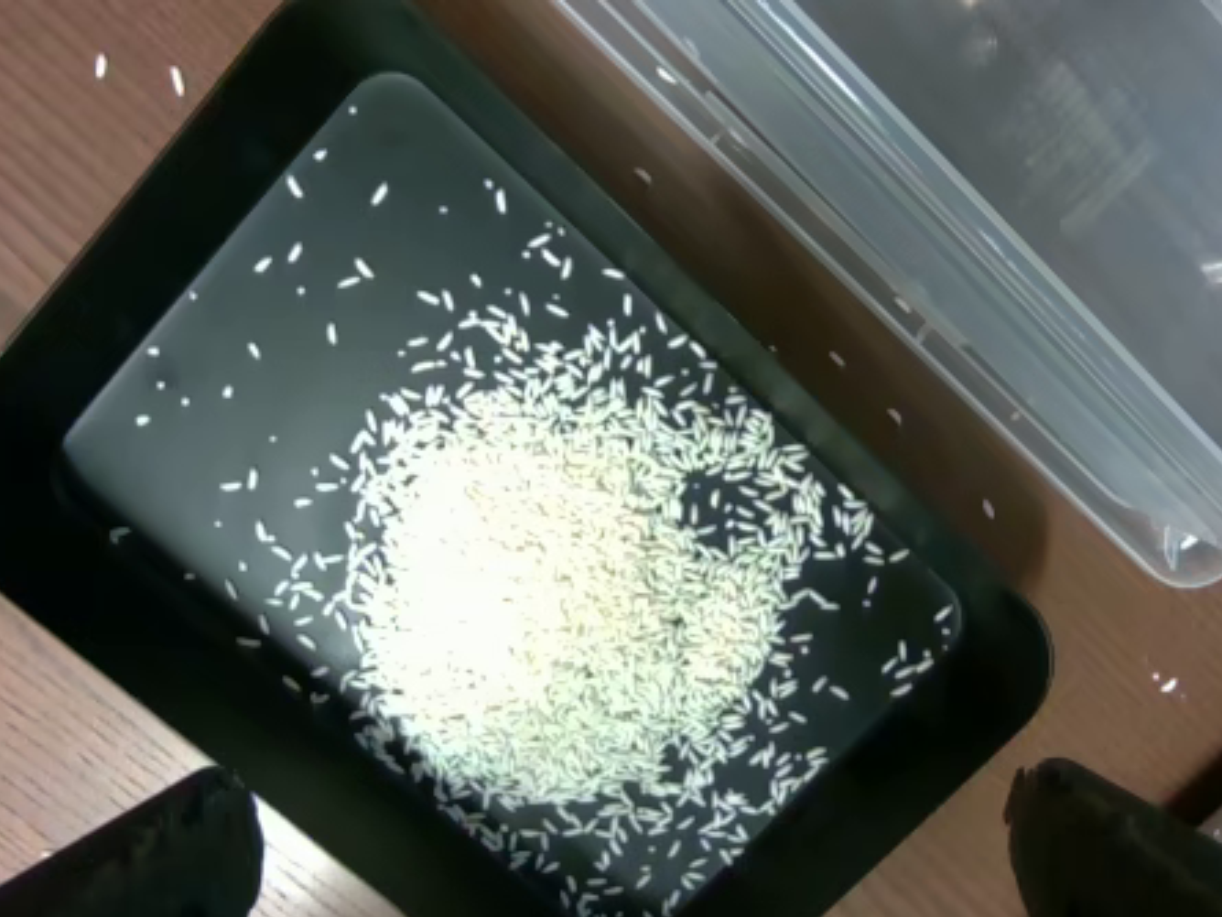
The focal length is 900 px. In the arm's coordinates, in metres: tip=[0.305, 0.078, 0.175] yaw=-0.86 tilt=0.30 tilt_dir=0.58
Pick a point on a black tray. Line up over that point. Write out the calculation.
Black tray: at (26, 517)
Going straight down, the gripper lands at: (598, 513)
Error right in the picture ≈ -0.169 m
Error up in the picture ≈ -0.001 m
Picture right, in the arm's axes = (cos(yaw), sin(yaw)) = (cos(-0.86), sin(-0.86)) = (0.652, -0.758)
Picture up, in the arm's axes = (-sin(yaw), cos(yaw)) = (0.758, 0.652)
Move = error right · picture right + error up · picture up = -0.169 · (0.652, -0.758) + (-0.001) · (0.758, 0.652) = (-0.111, 0.127) m
Target = tip + move = (0.305, 0.078) + (-0.111, 0.127) = (0.194, 0.205) m
Length of the move = √((-0.111)² + 0.127²) = 0.169 m
Lined up to begin with (within 0.02 m)? 0.169 ≥ 0.02, so no
